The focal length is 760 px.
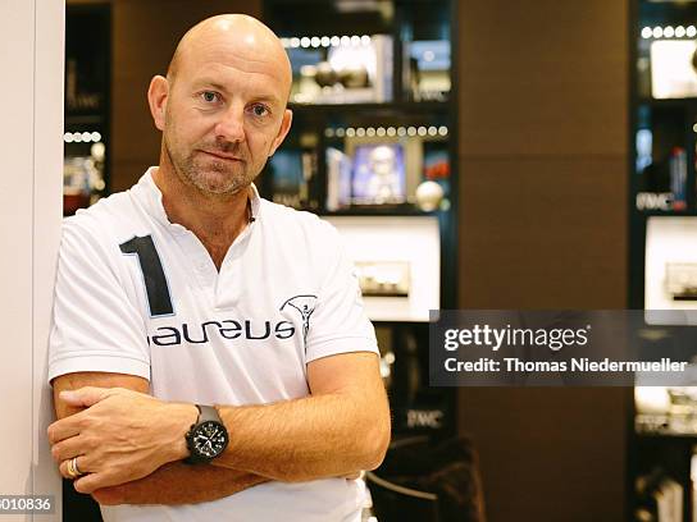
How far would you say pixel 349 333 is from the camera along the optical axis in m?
1.35

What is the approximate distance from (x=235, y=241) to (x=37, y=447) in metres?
0.47

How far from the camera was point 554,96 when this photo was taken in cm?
313

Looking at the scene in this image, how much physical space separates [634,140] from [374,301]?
1.31m

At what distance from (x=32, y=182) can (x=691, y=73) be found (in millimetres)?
2950

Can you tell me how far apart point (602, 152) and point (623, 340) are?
782 mm

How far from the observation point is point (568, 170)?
314 centimetres

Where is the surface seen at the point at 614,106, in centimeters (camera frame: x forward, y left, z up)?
(311, -110, 64)

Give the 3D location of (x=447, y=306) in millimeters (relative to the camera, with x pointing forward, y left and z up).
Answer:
(3235, -425, -194)

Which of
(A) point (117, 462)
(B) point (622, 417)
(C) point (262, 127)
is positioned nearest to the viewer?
(A) point (117, 462)

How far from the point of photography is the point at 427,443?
3.26 meters

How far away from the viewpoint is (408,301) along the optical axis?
341cm

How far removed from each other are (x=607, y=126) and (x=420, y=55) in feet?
3.22

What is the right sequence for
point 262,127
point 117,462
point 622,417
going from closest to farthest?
point 117,462 < point 262,127 < point 622,417

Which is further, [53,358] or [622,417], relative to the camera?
[622,417]

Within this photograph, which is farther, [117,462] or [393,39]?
[393,39]

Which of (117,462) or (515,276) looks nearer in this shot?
(117,462)

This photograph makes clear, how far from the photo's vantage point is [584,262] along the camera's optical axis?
3124mm

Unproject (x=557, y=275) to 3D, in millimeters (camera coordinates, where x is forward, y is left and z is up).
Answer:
(3141, -871, -61)

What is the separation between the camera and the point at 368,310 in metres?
3.46

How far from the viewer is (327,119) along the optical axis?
3.44 m

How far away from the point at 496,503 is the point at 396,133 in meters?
1.75

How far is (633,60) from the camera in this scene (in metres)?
3.09
